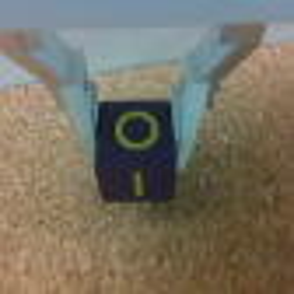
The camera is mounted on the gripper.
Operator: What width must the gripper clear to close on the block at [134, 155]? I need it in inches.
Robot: About 1.4 in, judging by the image.
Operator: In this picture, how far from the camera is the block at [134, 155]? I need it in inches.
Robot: Around 6.6 in.
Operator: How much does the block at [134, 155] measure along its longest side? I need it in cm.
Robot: That's around 5.2 cm.
